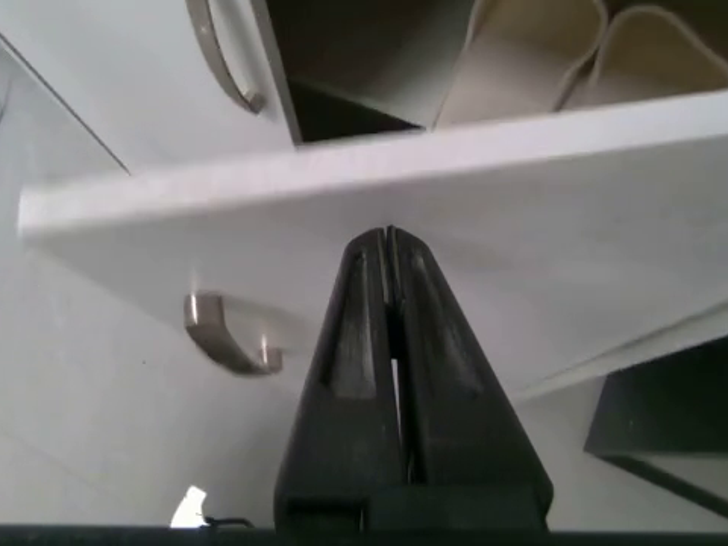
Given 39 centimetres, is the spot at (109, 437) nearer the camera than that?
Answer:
No
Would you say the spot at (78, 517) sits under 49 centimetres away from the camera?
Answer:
No
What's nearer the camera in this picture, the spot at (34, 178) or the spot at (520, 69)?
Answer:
The spot at (520, 69)
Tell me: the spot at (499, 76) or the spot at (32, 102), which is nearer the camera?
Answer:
The spot at (499, 76)
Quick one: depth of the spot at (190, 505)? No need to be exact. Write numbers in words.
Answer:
Ninety-one centimetres
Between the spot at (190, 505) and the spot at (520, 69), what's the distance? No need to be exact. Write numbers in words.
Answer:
Ninety-one centimetres
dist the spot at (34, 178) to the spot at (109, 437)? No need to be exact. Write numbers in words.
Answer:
Sixty-five centimetres
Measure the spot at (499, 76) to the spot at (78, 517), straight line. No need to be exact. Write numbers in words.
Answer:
One hundred three centimetres
